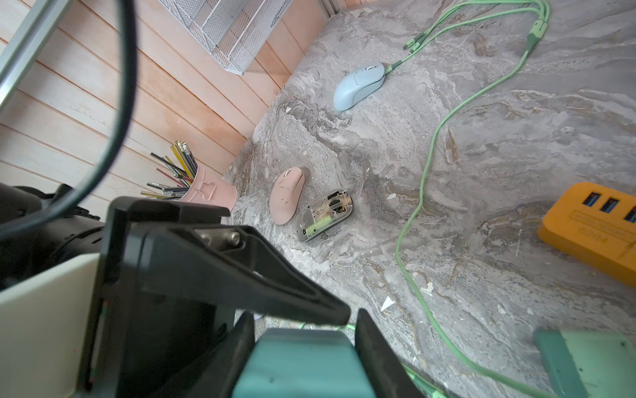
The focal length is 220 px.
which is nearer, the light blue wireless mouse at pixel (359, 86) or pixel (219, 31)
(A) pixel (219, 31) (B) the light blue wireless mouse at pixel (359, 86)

(B) the light blue wireless mouse at pixel (359, 86)

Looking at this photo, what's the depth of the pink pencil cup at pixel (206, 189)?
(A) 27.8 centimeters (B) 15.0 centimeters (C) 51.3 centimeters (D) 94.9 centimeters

(C) 51.3 centimeters

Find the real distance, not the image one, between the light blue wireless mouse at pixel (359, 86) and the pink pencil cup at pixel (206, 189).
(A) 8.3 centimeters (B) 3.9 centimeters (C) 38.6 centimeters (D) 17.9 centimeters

(C) 38.6 centimeters

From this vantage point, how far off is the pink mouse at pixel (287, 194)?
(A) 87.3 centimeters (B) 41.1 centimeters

(B) 41.1 centimeters

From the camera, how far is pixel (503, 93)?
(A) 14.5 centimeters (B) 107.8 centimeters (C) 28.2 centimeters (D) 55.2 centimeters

(C) 28.2 centimeters

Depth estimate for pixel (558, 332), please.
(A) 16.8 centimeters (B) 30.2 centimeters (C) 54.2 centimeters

(A) 16.8 centimeters

